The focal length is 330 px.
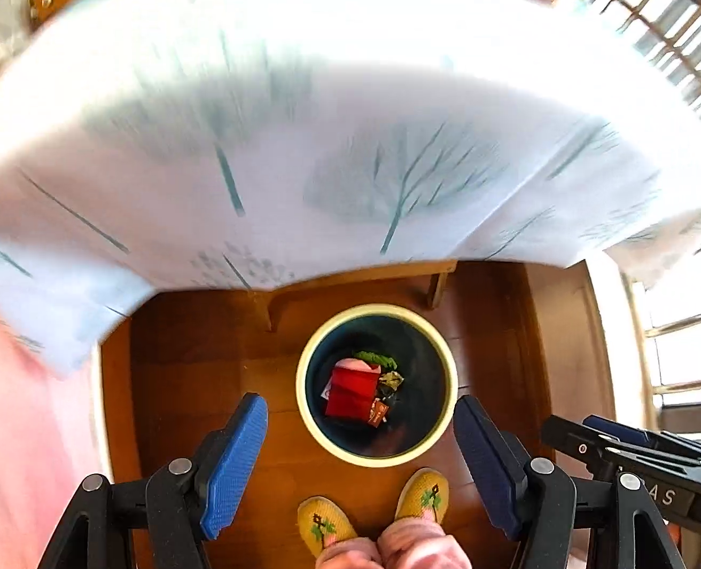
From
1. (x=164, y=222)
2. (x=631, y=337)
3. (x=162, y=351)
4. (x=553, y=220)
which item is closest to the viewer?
(x=164, y=222)

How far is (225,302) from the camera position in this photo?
28.92 inches

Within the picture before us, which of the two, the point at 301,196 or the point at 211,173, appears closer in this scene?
the point at 211,173

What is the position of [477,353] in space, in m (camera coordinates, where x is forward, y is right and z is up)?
(0.758, 0.313, -0.164)

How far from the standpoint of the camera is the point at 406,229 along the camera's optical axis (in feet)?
0.644

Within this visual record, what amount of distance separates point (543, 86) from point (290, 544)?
84.0 cm

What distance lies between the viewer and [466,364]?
0.744m

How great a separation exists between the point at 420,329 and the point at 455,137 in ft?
1.357

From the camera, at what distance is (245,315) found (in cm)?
73.3

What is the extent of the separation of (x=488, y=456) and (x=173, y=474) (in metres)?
0.086

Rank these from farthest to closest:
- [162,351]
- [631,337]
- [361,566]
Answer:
[162,351] → [631,337] → [361,566]

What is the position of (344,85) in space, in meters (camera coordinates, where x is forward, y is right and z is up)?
(0.095, -0.002, 0.066)

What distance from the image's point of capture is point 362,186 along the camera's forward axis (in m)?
0.142

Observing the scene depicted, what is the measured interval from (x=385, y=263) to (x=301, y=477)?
0.587 m

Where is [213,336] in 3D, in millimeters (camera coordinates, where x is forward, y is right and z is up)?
(706, -314, -112)

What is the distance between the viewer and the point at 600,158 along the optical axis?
13.1 cm

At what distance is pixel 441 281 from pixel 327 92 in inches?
25.36

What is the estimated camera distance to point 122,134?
0.286 ft

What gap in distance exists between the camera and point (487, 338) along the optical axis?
774mm

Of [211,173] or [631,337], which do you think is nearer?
[211,173]

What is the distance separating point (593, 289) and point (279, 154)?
0.620 m

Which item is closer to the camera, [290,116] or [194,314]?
[290,116]

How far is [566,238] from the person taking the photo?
23.5 centimetres
